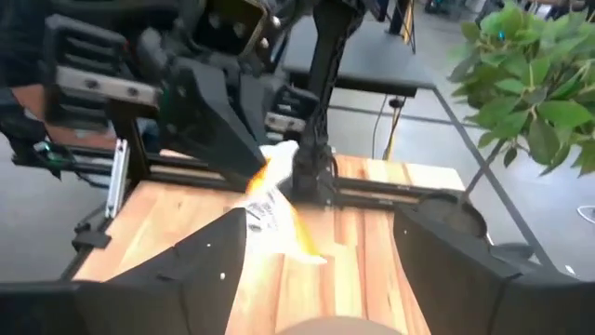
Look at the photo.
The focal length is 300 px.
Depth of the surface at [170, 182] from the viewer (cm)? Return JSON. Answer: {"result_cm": 66.5}
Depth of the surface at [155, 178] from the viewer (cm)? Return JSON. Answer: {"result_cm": 66.1}
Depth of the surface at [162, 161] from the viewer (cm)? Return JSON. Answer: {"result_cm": 68.9}
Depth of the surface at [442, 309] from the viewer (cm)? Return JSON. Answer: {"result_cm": 7.9}
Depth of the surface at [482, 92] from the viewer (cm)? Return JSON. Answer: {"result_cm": 37.7}
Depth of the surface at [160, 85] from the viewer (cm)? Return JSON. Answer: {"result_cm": 18.5}
